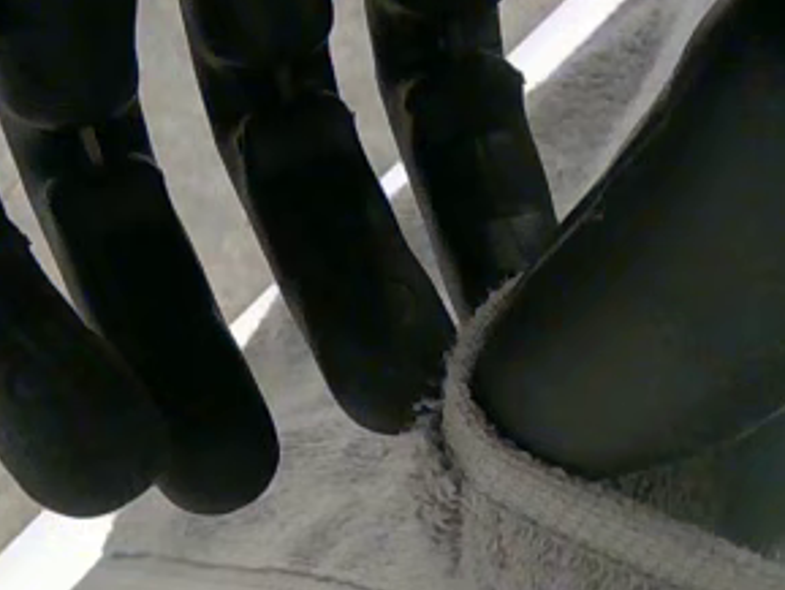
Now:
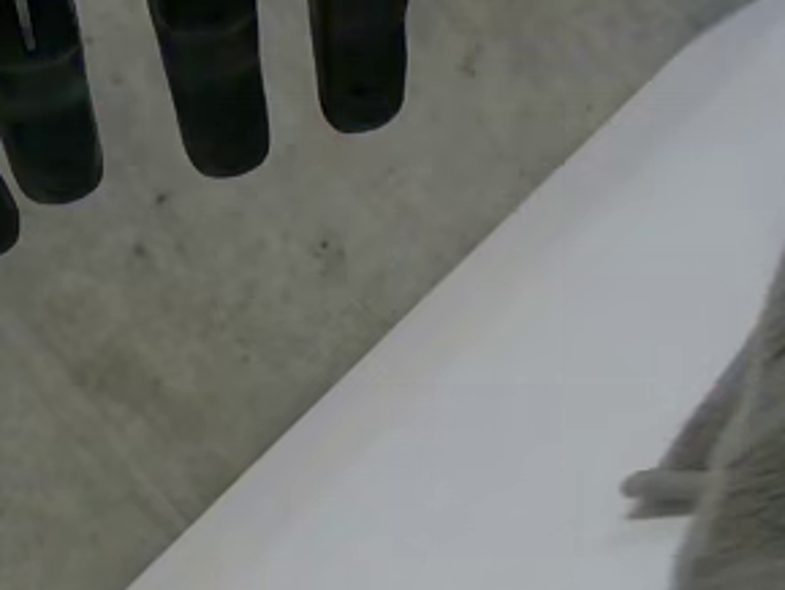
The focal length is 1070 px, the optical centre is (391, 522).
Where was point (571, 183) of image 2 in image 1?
out of view
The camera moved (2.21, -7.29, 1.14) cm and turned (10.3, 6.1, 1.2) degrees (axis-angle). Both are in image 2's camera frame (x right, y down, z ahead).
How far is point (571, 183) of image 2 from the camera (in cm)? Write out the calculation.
Match in image 1: out of view, so can't triangulate
Estimated depth ~ 78.5 cm
